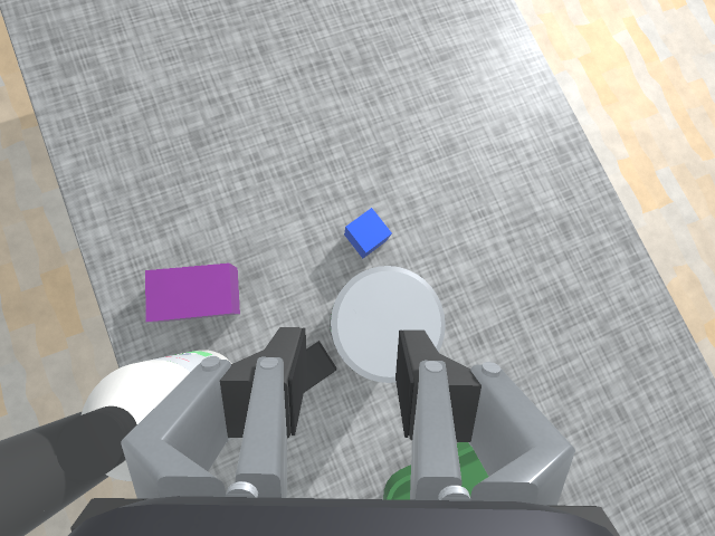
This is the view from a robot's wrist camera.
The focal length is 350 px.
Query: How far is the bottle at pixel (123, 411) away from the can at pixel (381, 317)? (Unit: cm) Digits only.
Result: 14.7
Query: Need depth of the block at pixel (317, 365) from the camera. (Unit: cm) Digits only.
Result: 29.8
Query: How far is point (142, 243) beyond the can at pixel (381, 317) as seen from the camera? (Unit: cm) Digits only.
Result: 10.2
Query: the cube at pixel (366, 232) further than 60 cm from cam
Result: no
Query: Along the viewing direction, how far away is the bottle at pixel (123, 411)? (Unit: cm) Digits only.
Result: 17.8
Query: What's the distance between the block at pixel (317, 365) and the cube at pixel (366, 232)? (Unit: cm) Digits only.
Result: 12.3
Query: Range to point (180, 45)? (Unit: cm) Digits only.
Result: 35.7
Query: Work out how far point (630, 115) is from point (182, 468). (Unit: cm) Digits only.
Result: 149.7
